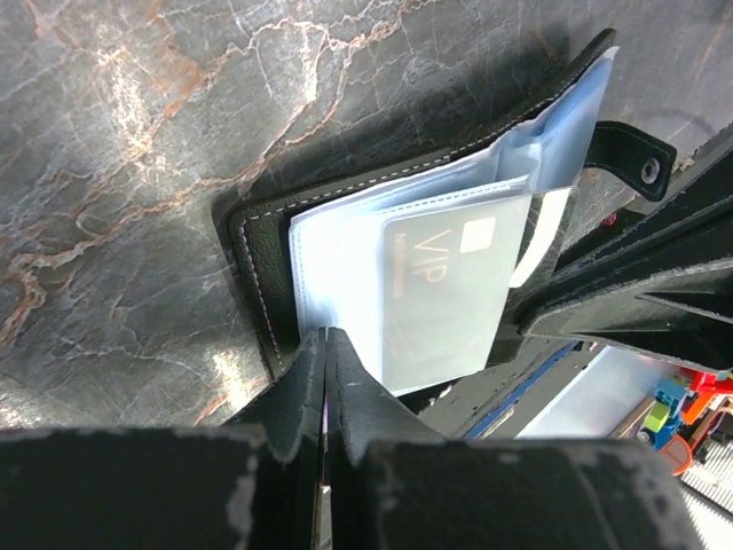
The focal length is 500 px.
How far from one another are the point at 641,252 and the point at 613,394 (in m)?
0.43

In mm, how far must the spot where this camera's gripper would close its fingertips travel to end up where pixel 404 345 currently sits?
25

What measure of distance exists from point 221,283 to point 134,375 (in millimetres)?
30

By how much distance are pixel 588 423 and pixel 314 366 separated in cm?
47.4

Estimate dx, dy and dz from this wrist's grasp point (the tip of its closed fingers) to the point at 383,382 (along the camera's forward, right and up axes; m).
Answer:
(0.014, 0.018, -0.016)

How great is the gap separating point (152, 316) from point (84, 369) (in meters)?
0.02

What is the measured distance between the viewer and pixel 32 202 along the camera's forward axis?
0.08 meters

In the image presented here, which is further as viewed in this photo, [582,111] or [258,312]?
[582,111]

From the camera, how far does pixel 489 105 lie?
164 millimetres

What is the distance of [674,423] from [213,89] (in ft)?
2.87

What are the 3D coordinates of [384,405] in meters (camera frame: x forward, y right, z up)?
(0.088, 0.003, -0.023)

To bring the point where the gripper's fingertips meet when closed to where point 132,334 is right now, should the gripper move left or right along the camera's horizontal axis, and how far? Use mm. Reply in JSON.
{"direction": "left", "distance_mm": 41}

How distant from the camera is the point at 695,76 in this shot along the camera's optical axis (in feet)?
0.92

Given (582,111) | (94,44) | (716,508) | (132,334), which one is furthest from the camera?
(716,508)

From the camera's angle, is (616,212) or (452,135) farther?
(616,212)

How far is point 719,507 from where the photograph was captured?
337.9 cm

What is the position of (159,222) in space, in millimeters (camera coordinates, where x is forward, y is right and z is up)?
(103, -44, 11)

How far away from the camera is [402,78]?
13.3 cm

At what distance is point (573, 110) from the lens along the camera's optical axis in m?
0.15

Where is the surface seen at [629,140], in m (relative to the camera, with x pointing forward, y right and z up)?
(0.184, 0.094, 0.048)

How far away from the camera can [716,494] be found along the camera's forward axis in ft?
11.26

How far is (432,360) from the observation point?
164 mm

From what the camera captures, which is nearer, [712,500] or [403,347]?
[403,347]

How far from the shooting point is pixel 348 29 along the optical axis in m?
0.11

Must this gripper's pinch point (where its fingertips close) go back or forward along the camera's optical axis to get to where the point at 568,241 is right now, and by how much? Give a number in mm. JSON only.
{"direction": "forward", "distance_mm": 115}

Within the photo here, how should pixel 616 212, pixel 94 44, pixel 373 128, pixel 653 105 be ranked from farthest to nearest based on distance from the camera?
pixel 616 212 → pixel 653 105 → pixel 373 128 → pixel 94 44
